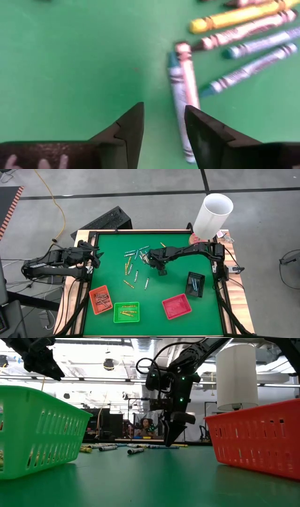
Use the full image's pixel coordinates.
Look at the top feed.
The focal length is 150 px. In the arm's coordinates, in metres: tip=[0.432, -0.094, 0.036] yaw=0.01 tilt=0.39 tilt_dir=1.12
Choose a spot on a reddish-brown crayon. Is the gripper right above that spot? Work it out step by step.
Reddish-brown crayon: pixel (188, 72)
Going straight down, the gripper lands at: (164, 109)
Gap right in the image ≈ 0.016 m
Gap up in the image ≈ 0.027 m
Image right, in the arm's axes = (cos(yaw), sin(yaw)) = (cos(0.01), sin(0.01)) = (1.000, 0.010)
Image up, in the arm's axes = (-sin(yaw), cos(yaw)) = (-0.010, 1.000)
Move = gap right * image right + gap up * image up = 0.016 * (1.000, 0.010) + 0.027 * (-0.010, 1.000) = (0.016, 0.027) m
Target = tip + move = (0.432, -0.094) + (0.016, 0.027) = (0.448, -0.067) m
Distance to move = sqrt(0.016^2 + 0.027^2) = 0.031 m
Lined up (within 0.02 m)? 0.031 >= 0.02, so no
